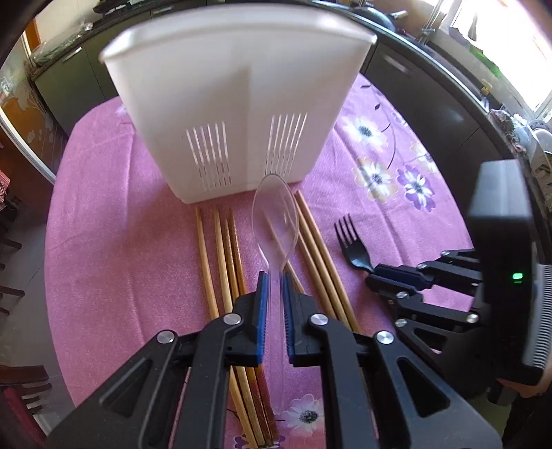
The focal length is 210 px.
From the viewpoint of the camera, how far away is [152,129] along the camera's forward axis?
0.315ft

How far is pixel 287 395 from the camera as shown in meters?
0.142

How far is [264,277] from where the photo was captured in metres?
0.112

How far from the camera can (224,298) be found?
0.164 meters

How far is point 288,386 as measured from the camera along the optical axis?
145 millimetres

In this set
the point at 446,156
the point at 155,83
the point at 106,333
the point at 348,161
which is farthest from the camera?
the point at 446,156

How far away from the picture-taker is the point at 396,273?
16.1 cm

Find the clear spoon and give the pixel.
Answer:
(275, 221)

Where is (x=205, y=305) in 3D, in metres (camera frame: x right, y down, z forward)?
(-0.057, 0.067, 0.164)

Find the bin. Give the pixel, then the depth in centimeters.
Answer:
[234, 100], 9.8 centimeters

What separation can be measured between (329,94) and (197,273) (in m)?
0.170

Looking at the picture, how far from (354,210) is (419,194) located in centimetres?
11.7

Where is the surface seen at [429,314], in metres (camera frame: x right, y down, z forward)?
(0.103, 0.058, 0.103)

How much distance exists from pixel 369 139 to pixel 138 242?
0.311m

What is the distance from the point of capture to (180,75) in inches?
2.85

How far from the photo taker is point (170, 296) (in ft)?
0.535

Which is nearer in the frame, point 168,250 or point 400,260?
point 168,250

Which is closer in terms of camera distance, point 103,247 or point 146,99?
point 146,99

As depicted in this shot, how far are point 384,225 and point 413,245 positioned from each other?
0.150ft
